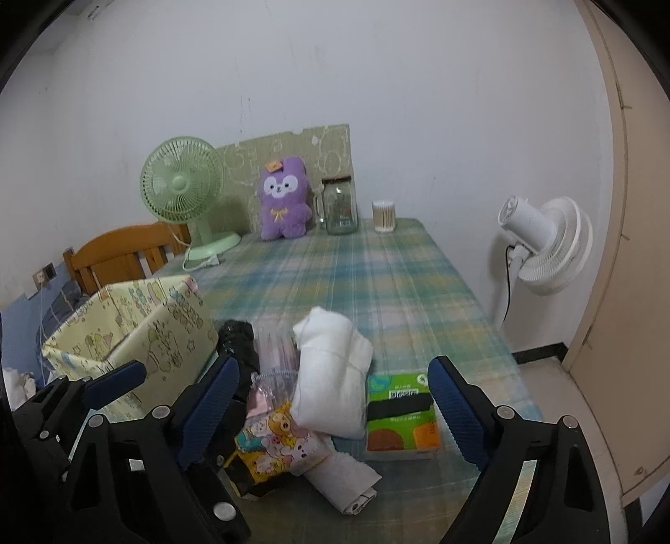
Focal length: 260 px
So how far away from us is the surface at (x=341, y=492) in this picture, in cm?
13 centimetres
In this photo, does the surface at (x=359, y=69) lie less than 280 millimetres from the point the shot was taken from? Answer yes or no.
no
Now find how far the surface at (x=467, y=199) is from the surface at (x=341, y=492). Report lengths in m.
0.77 metres
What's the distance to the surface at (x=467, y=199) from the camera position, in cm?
66 centimetres
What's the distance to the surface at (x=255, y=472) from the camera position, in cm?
14 centimetres
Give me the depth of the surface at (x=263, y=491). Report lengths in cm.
13 centimetres
